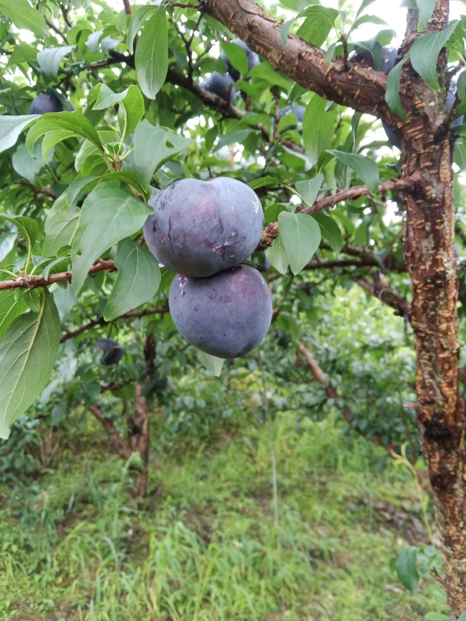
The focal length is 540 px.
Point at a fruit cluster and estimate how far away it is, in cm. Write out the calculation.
Position in the image: (212, 262)
Edges: (192, 179), (234, 357)
Apparent size = √((234 - 192)² + (357 - 179)²) = 183 px
Real size ≈ 10.0 cm
Depth = focal length · real size / apparent size = 540 · 10.0 / 183 = 29.5 cm
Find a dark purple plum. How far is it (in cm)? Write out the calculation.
Position in the image: (204, 225)
Edges: (146, 238), (262, 213)
Apparent size = √((262 - 146)² + (238 - 213)²) = 119 px
Real size ≈ 6.3 cm
Depth = focal length · real size / apparent size = 540 · 6.3 / 119 = 28.6 cm
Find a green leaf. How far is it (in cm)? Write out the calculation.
Position in the image: (103, 226)
Edges: (73, 288), (126, 193)
Apparent size = √((126 - 73)² + (288 - 193)²) = 109 px
Real size ≈ 5.2 cm
Depth = focal length · real size / apparent size = 540 · 5.2 / 109 = 25.8 cm
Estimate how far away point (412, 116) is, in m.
0.372
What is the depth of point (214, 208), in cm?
28.1
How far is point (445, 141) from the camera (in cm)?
37.5
